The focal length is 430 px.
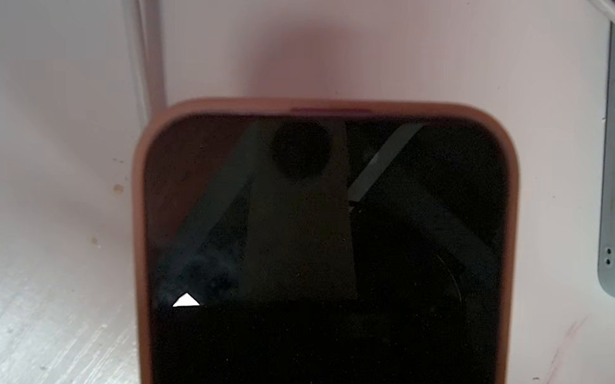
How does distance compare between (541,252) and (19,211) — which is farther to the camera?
(541,252)

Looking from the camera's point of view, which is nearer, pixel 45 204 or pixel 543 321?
pixel 45 204

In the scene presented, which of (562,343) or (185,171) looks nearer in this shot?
(185,171)

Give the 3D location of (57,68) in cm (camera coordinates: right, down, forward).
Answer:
(-7.2, -3.3, 12.9)

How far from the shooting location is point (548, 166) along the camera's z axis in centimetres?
17.9

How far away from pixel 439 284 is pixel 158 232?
0.178 ft

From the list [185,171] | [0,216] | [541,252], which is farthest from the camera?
[541,252]

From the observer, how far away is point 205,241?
0.080 m

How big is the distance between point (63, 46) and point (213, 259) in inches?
3.46

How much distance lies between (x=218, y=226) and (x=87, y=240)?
75 millimetres

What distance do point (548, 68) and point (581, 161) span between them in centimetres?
4.2

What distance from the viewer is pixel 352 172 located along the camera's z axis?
0.263 feet

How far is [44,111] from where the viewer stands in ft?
0.422

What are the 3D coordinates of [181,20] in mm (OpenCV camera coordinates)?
(-39, -49, 137)

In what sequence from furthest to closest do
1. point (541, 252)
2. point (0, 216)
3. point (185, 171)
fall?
point (541, 252), point (0, 216), point (185, 171)

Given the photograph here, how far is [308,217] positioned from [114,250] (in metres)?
0.083

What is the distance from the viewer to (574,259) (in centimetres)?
18.6

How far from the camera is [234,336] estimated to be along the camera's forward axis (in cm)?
8.2

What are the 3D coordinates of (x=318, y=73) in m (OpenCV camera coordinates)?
(0.004, -0.038, 0.149)

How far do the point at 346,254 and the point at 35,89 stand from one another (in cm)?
10.4

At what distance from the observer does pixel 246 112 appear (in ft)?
0.254

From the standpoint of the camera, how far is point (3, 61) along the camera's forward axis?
125mm

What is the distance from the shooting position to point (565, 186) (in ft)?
0.597
